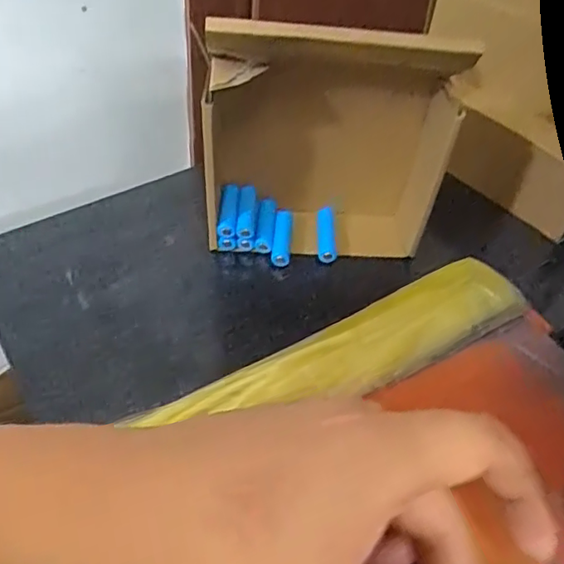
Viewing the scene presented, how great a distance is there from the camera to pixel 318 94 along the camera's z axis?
396mm

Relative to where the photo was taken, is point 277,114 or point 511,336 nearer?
point 511,336

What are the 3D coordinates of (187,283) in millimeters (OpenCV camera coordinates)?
(-71, 1, 433)

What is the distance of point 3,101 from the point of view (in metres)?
0.631

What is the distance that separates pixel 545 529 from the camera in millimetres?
176

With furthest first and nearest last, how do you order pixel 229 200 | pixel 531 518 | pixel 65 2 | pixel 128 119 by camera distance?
pixel 128 119, pixel 65 2, pixel 229 200, pixel 531 518

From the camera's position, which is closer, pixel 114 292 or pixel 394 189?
pixel 114 292

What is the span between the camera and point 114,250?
1.455ft

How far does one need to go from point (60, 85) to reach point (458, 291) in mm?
579

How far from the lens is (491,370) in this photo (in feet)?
0.893

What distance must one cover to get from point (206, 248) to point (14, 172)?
0.403 m

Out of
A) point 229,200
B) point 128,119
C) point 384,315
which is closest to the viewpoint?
point 384,315

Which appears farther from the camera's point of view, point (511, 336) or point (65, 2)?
point (65, 2)

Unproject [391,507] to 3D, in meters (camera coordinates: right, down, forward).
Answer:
(0.030, 0.062, 0.159)

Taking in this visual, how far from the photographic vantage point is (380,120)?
42.4 centimetres

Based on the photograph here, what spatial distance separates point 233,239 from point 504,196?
231 mm

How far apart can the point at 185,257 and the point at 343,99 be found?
16.6 centimetres

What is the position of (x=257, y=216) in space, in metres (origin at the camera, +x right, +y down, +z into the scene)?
(-0.019, -0.053, 0.462)

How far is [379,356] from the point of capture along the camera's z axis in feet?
0.861

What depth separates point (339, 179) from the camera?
46.7 cm

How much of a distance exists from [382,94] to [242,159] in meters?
0.114

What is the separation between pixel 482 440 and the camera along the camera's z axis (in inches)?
6.68

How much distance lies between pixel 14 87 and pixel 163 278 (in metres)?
0.345
